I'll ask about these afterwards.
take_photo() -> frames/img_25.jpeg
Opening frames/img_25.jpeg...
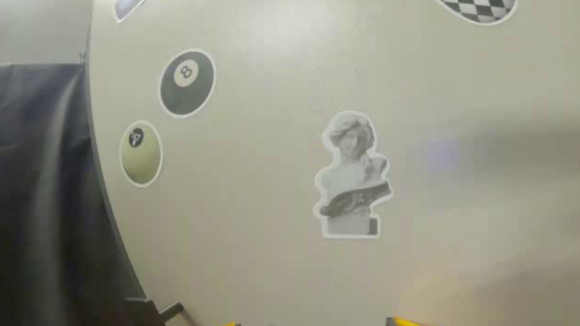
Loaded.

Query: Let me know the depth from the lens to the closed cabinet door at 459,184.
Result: 0.101 m.
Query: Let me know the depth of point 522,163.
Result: 0.088 m.
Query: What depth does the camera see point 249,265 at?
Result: 0.150 m.
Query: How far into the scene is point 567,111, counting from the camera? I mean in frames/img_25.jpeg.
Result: 0.077 m.
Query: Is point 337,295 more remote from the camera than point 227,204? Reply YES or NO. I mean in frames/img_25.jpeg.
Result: NO.
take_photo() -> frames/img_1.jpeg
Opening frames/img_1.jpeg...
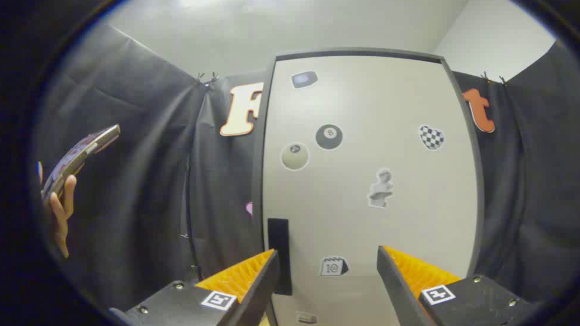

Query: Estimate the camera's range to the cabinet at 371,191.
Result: 0.218 m.
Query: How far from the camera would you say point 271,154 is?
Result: 0.261 m.
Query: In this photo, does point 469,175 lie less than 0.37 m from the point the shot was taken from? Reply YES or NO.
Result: YES.
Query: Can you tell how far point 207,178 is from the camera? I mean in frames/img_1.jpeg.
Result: 0.715 m.
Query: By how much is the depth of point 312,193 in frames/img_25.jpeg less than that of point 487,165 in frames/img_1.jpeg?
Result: 0.371 m.
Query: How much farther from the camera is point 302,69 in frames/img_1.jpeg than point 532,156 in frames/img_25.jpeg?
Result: 0.197 m.
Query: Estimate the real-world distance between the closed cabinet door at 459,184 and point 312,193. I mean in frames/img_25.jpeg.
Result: 0.061 m.
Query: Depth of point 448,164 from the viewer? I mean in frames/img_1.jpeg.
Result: 0.196 m.
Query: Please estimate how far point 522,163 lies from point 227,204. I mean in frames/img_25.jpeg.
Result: 0.135 m.
